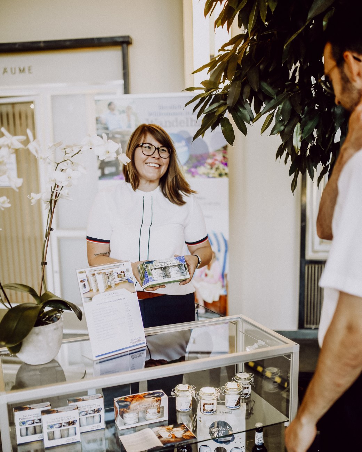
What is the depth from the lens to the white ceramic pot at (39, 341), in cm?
110.4
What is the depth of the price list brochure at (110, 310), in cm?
116.4
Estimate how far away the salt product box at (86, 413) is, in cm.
110.0
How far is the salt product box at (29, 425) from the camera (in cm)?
104.3
